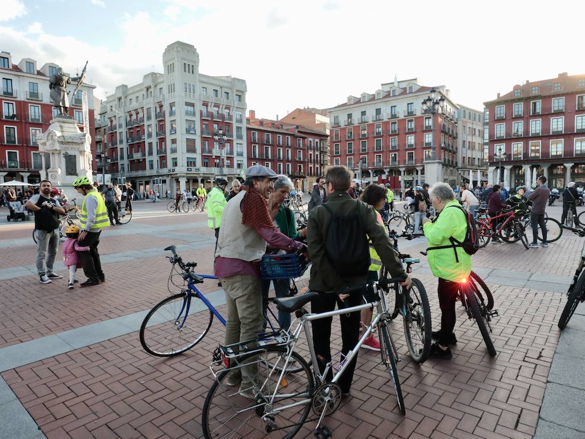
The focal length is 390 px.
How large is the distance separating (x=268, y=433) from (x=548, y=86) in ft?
213

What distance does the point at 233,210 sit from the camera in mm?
3328

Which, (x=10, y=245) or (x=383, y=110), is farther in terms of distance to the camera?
(x=383, y=110)

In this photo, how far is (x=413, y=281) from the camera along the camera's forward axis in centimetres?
426

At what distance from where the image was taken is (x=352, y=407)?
322 centimetres

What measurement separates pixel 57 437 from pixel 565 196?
16325 mm

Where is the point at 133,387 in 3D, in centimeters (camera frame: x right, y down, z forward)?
(-144, 153, 359)

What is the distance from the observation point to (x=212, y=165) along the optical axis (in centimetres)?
5875

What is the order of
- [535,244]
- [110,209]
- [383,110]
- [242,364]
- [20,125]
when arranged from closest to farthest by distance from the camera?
[242,364] → [535,244] → [110,209] → [20,125] → [383,110]

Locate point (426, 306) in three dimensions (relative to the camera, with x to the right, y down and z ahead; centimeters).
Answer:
(132, 85, 382)

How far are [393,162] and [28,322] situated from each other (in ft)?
204

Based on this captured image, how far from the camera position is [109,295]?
6.39 m

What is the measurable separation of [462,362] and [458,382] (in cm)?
44

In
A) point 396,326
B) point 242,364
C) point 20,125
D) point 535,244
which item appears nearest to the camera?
point 242,364

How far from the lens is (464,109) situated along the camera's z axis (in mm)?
78353

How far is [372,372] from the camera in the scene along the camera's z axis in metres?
3.80

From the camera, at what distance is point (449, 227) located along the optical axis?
3969mm

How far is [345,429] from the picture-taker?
9.64ft

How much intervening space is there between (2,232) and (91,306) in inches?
493

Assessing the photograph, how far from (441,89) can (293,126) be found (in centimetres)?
2613

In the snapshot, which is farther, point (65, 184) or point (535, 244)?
point (65, 184)

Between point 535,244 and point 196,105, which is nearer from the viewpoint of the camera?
point 535,244

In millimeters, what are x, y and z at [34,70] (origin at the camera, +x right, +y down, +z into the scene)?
(-30708, -17772, 47037)
